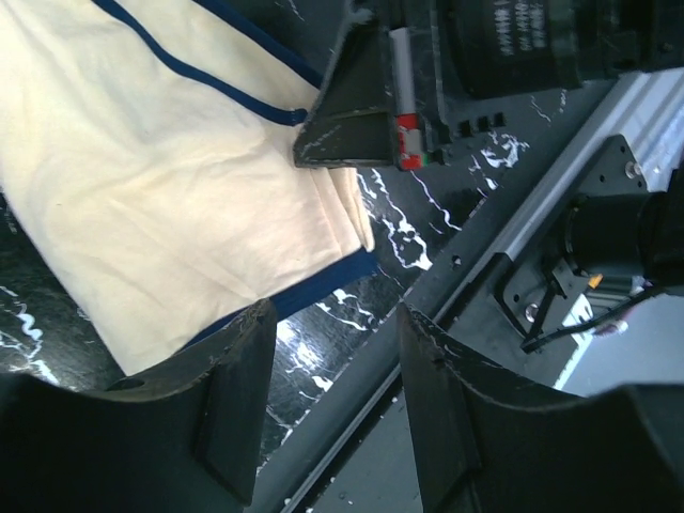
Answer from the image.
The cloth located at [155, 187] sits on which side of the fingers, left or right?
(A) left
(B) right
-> A
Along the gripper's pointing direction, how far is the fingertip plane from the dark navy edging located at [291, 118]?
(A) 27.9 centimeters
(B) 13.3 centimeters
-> B
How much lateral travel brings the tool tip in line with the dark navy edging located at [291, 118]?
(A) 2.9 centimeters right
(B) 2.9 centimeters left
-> B
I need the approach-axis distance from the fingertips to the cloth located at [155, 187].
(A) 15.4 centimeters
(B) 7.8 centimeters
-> B
